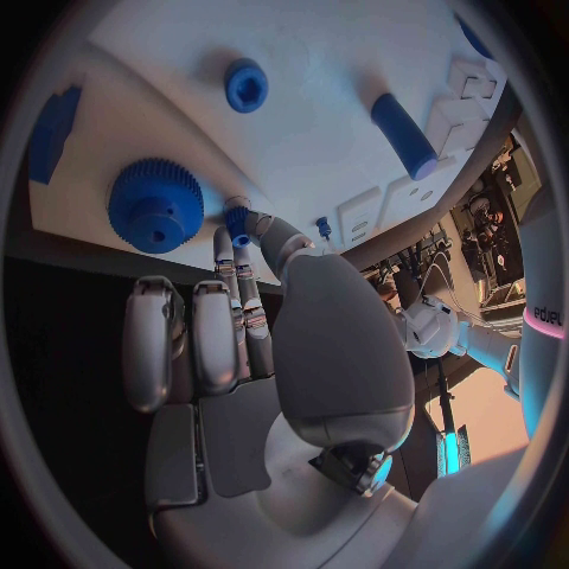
- What's the range from the camera to the spot at pixel [181, 245]? (in cm)
- 13.0 centimeters.
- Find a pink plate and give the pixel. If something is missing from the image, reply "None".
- None
- Let me know the depth of the blue gear at pixel [157, 205]. (in cm)
If something is missing from the image, reply "None".
- 6.6 centimeters.
- please estimate depth for the spot at pixel [160, 247]
(in cm)
- 8.7 centimeters.
